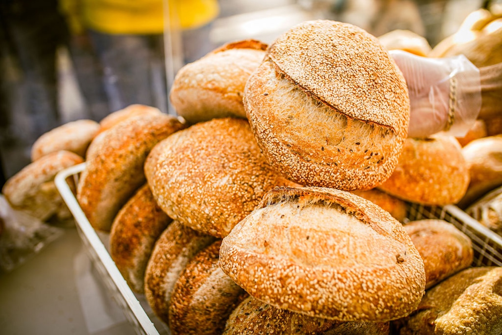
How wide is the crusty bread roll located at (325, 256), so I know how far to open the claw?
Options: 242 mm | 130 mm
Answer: 130 mm
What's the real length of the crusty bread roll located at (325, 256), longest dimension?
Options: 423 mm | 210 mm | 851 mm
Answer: 210 mm
